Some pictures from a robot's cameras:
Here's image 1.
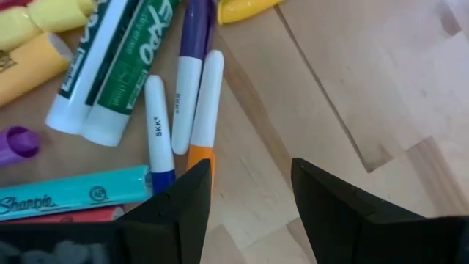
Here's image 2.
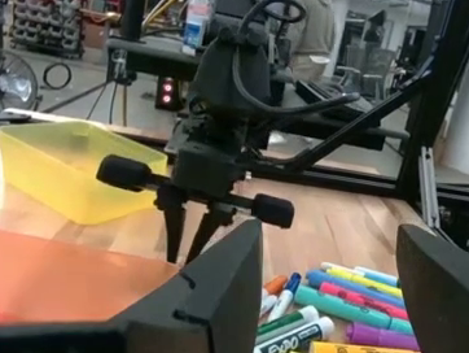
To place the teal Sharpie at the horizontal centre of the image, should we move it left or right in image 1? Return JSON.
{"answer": "right"}
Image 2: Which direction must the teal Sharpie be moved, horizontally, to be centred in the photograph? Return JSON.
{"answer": "left"}
